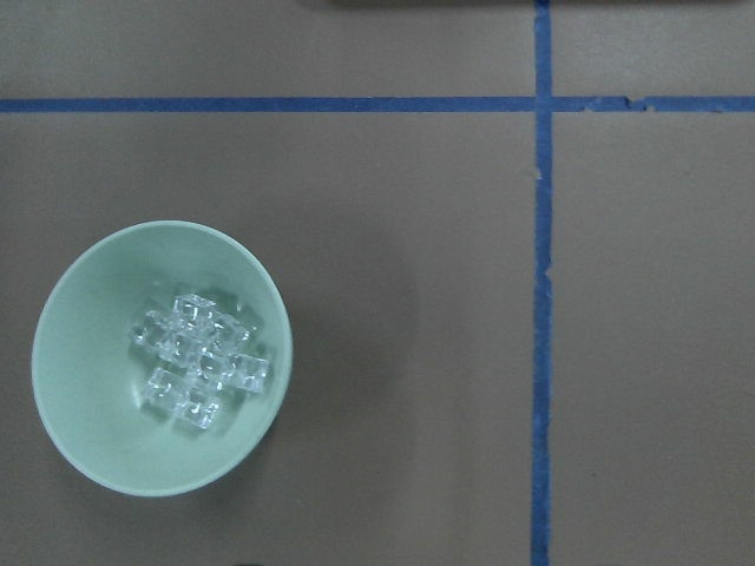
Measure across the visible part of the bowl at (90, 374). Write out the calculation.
Real size ≈ 13.5 cm
Opposite edges: (98, 483), (223, 234)
Size in the image = √((223 − 98)² + (483 − 234)²) = 279 px
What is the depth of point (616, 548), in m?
0.28
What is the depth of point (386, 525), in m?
0.30
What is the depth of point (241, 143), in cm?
34.8
